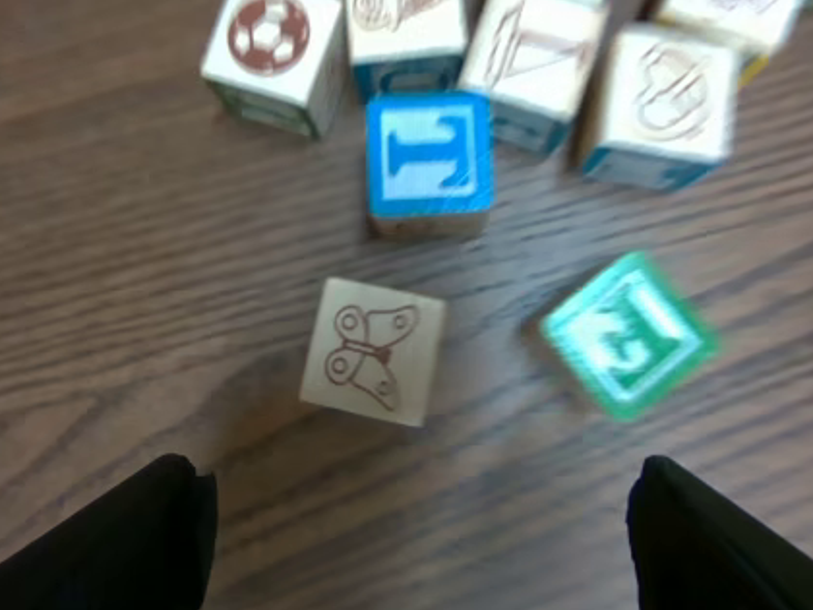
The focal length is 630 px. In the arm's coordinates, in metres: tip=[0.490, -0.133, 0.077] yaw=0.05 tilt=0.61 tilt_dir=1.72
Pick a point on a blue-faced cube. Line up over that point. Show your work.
Blue-faced cube: at (428, 163)
Going straight down, the gripper lands at: (413, 431)
Gap right in the picture ≈ 0.004 m
Gap up in the picture ≈ 0.067 m
Picture right, in the arm's axes = (cos(yaw), sin(yaw)) = (cos(0.05), sin(0.05)) = (0.999, 0.050)
Picture up, in the arm's axes = (-sin(yaw), cos(yaw)) = (-0.050, 0.999)
Move = gap right × picture right + gap up × picture up = 0.004 × (0.999, 0.050) + 0.067 × (-0.050, 0.999) = (0.001, 0.067) m
Goal = tip + move = (0.490, -0.133) + (0.001, 0.067) = (0.491, -0.066) m
Length of the move = √(0.001² + 0.067²) = 0.067 m
Already lined up (within 0.02 m)? 0.067 ≥ 0.02, so no
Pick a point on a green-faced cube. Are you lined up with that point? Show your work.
Green-faced cube: at (626, 334)
Going straight down, the gripper lands at: (413, 431)
Gap right in the picture ≈ 0.049 m
Gap up in the picture ≈ 0.027 m
Picture right, in the arm's axes = (cos(yaw), sin(yaw)) = (cos(0.05), sin(0.05)) = (0.999, 0.050)
Picture up, in the arm's axes = (-sin(yaw), cos(yaw)) = (-0.050, 0.999)
Move = gap right × picture right + gap up × picture up = 0.049 × (0.999, 0.050) + 0.027 × (-0.050, 0.999) = (0.048, 0.029) m
Goal = tip + move = (0.490, -0.133) + (0.048, 0.029) = (0.538, -0.104) m
Length of the move = √(0.048² + 0.029²) = 0.056 m
Lined up (within 0.02 m)? 0.056 ≥ 0.02, so no
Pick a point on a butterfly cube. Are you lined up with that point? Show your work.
Butterfly cube: at (372, 349)
Going straight down, the gripper lands at: (413, 431)
Gap right in the picture ≈ -0.009 m
Gap up in the picture ≈ 0.022 m
Picture right, in the arm's axes = (cos(yaw), sin(yaw)) = (cos(0.05), sin(0.05)) = (0.999, 0.050)
Picture up, in the arm's axes = (-sin(yaw), cos(yaw)) = (-0.050, 0.999)
Move = gap right × picture right + gap up × picture up = -0.009 × (0.999, 0.050) + 0.022 × (-0.050, 0.999) = (-0.010, 0.022) m
Goal = tip + move = (0.490, -0.133) + (-0.010, 0.022) = (0.480, -0.111) m
Length of the move = √((-0.010)² + 0.022²) = 0.024 m
Lined up (within 0.02 m)? 0.024 ≥ 0.02, so no
